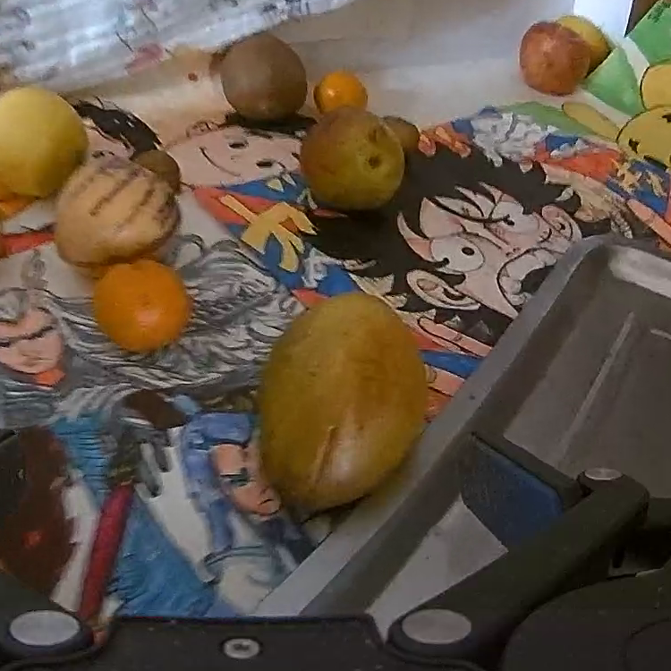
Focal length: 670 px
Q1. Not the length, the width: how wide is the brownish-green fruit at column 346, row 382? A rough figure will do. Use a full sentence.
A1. From the image, the width of the brownish-green fruit at column 346, row 382 is estimated at 6cm.

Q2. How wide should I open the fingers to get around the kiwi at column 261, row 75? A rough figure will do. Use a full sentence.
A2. To fit around the kiwi at column 261, row 75, the fingers should spread 5cm.

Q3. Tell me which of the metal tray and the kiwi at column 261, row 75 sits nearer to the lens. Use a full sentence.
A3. When the metal tray and the kiwi at column 261, row 75 are compared by distance to the camera, the closer is the metal tray.

